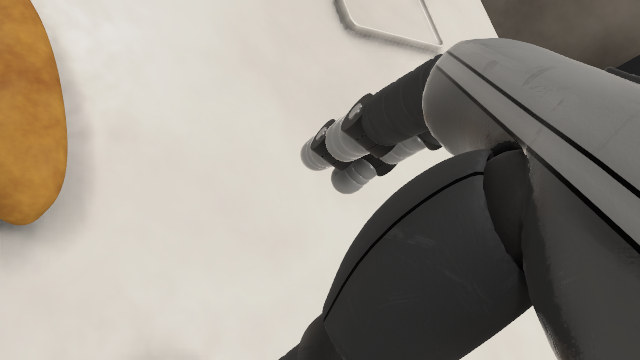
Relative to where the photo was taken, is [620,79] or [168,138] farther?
[168,138]

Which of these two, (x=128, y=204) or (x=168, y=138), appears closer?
(x=128, y=204)

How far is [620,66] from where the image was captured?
5.493 ft

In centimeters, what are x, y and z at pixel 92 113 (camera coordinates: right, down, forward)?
(-23.6, -6.9, 54.2)

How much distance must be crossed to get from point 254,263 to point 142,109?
213mm

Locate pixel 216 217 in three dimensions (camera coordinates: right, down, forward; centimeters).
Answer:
(-11.6, 4.2, 58.7)

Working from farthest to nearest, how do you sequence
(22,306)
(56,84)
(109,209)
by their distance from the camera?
(109,209)
(56,84)
(22,306)

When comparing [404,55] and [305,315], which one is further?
[404,55]

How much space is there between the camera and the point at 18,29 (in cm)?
46.8

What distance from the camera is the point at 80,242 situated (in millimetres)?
480

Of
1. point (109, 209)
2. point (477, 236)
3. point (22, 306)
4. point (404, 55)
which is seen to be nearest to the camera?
point (477, 236)

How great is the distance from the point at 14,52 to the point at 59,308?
225mm

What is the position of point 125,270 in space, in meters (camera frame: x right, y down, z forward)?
(-0.184, 0.086, 0.495)

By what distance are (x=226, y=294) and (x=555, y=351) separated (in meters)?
0.508

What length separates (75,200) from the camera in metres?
0.493

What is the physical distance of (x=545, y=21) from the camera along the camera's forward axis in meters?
1.936

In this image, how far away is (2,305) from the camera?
420mm

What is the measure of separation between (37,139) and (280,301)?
11.88 inches

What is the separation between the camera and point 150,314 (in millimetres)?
493

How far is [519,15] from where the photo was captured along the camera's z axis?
6.577ft

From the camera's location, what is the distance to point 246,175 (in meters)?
0.641

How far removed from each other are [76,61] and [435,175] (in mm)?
557

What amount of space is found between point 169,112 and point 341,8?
0.451 metres
